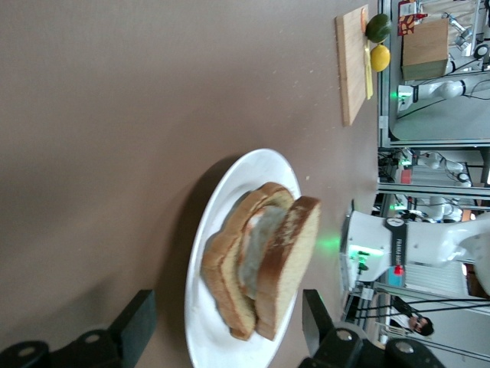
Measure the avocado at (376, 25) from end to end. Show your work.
Real size ≈ 6.6 cm
Edge pixels: (370, 19), (387, 36)
Apparent size = √((387 - 370)² + (36 - 19)²) = 24 px
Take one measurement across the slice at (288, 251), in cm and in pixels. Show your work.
Real size ≈ 14.1 cm
Edge pixels: (259, 333), (309, 197)
Apparent size = √((309 - 259)² + (333 - 197)²) = 145 px
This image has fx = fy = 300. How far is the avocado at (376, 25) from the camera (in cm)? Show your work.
Distance = focal length · real size / apparent size = 300 · 6.6 / 24 = 82.5 cm
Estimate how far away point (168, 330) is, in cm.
22.2
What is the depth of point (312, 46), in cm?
48.6
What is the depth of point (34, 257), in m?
0.140
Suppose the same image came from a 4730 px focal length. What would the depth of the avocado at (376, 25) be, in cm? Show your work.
Distance = focal length · real size / apparent size = 4730 · 6.6 / 24 = 1300.8 cm
